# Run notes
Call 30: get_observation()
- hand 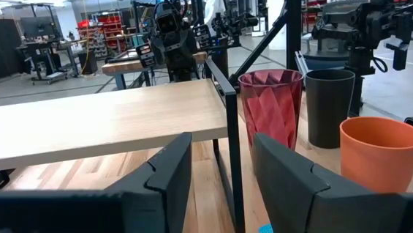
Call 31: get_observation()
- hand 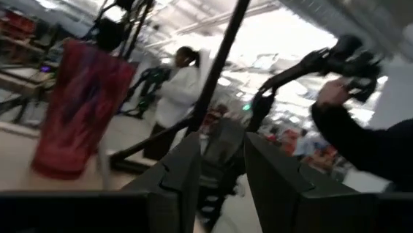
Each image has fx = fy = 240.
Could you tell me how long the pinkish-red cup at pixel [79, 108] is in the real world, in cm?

15.7

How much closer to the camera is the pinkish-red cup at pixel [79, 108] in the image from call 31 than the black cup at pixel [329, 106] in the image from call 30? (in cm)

12.4

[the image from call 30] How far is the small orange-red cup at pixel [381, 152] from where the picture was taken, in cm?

24.4

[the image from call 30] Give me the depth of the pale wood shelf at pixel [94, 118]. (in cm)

29.0

